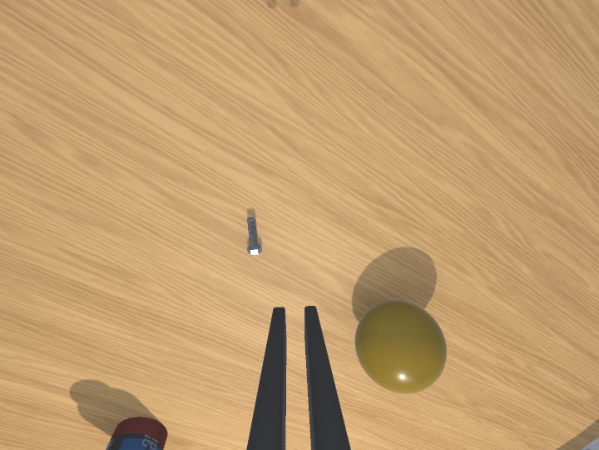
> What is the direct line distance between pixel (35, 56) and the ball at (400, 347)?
27.9 centimeters
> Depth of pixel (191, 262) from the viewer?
22.5 centimeters
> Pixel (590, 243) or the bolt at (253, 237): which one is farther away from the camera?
pixel (590, 243)
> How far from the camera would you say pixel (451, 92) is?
19.4 centimeters
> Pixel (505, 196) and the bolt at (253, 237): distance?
19.1 centimeters
